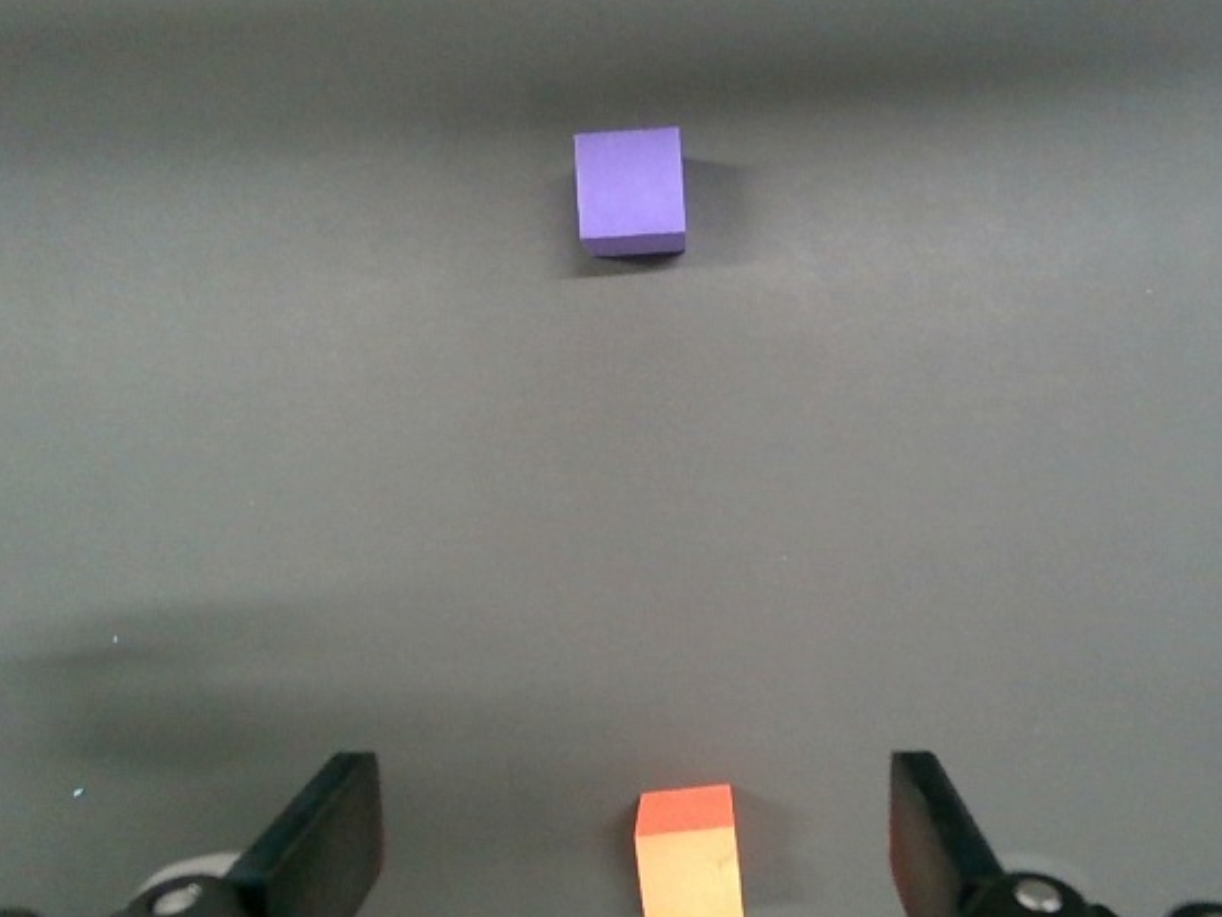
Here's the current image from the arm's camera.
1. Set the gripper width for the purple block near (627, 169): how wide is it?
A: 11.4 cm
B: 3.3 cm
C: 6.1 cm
C
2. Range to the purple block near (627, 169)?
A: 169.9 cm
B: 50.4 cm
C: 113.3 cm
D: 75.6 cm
B
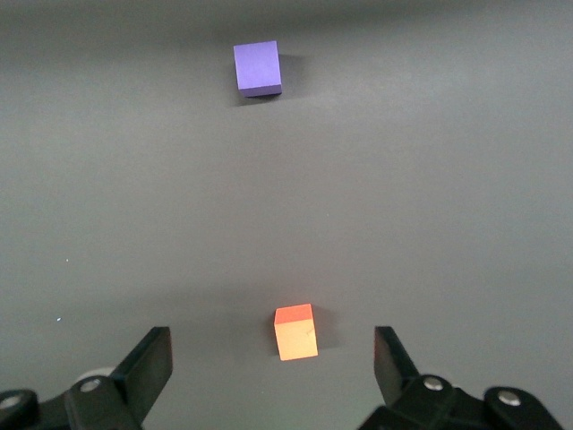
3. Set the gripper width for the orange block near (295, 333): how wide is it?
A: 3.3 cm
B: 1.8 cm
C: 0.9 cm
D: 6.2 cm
D
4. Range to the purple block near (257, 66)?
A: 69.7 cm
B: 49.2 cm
B
